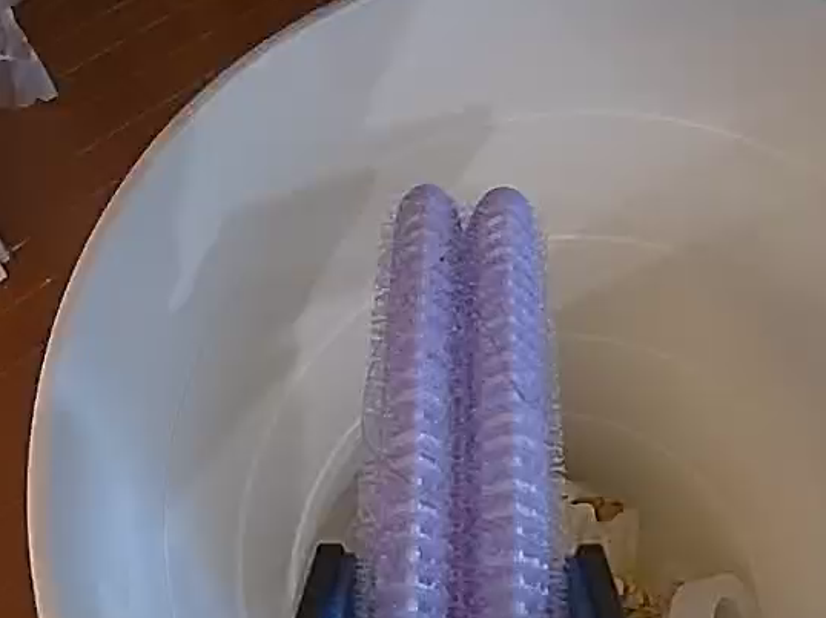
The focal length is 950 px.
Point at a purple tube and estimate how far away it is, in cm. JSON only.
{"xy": [510, 376], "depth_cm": 12.3}
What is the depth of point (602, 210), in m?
0.270
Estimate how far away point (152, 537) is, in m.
0.184
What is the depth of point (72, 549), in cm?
15.5
